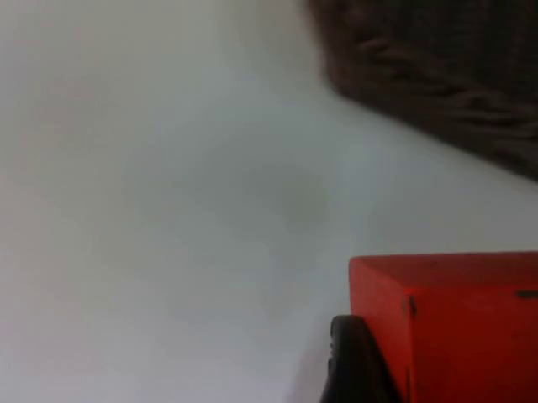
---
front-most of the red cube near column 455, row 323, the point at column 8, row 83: The red cube near column 455, row 323.
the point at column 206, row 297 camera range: 8 inches.
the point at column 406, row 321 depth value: 3 inches.
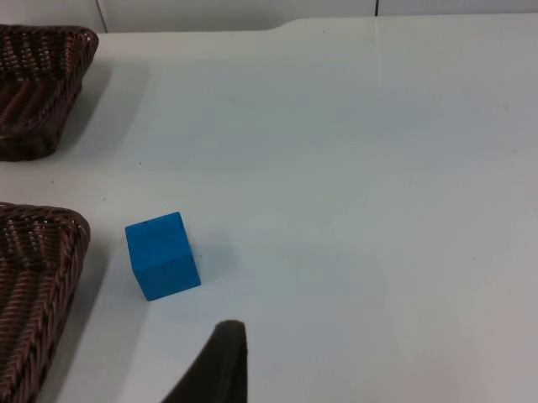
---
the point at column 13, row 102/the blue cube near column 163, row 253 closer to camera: The blue cube near column 163, row 253.
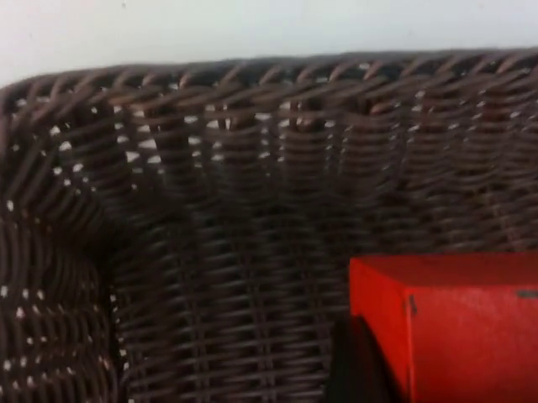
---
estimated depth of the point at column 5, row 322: 5 inches.
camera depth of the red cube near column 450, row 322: 3 inches.
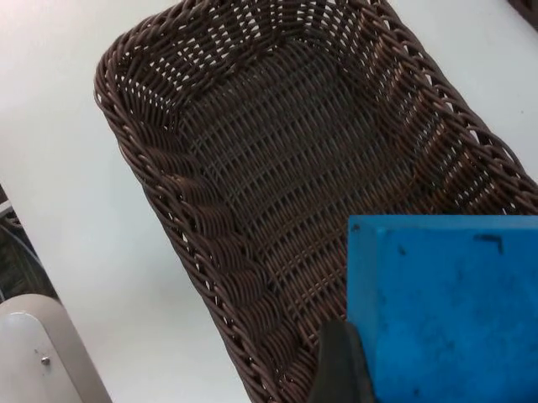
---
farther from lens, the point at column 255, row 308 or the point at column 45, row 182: The point at column 45, row 182.
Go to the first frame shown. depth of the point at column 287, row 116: 9 inches.
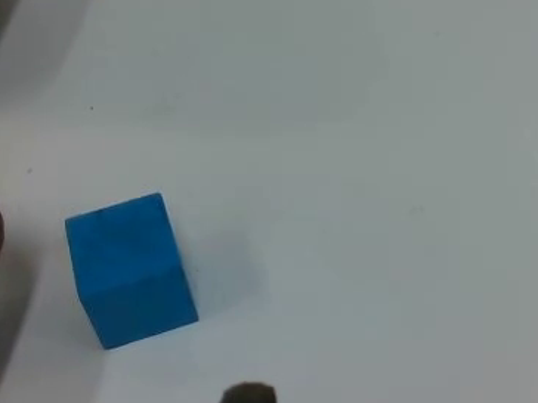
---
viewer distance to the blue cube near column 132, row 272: 17 inches.
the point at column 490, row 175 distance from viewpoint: 20 inches.
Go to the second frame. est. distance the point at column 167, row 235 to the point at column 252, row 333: 4 inches.
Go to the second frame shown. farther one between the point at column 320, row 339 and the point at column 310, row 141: The point at column 310, row 141.
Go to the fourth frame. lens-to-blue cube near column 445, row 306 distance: 4 inches.
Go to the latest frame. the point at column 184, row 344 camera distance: 18 inches.
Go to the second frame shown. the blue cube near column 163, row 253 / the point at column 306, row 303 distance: 5 inches.
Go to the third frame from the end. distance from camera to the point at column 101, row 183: 7 inches.
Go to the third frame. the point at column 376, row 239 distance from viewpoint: 8 inches.
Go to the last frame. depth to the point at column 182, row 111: 22 inches.
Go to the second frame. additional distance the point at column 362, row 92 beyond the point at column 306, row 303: 7 inches.
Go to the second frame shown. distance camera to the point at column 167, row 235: 17 inches.
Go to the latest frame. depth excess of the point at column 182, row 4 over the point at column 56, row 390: 7 inches.
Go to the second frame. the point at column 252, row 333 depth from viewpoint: 16 inches.
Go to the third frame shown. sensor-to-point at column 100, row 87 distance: 6 inches.
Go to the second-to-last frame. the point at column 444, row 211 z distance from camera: 13 inches.
